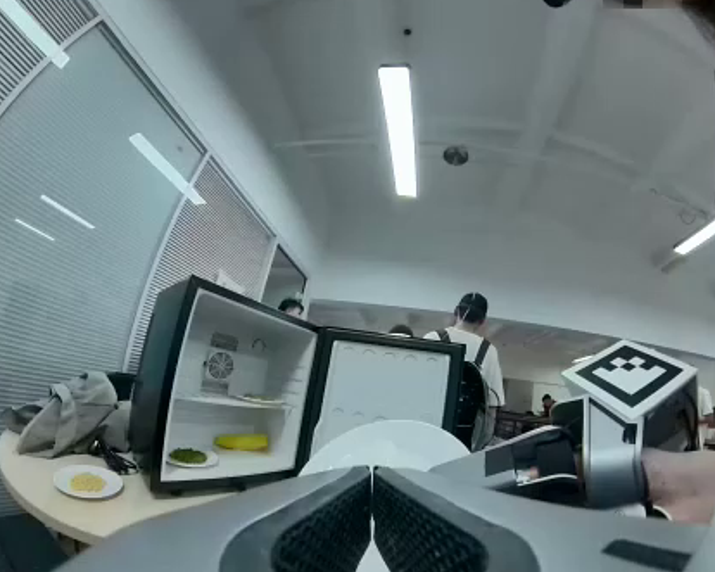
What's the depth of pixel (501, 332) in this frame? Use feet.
~11.7 feet
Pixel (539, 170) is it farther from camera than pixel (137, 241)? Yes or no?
yes
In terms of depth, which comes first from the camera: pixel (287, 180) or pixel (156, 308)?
pixel (156, 308)
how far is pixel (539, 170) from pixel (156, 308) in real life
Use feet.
~11.6 feet
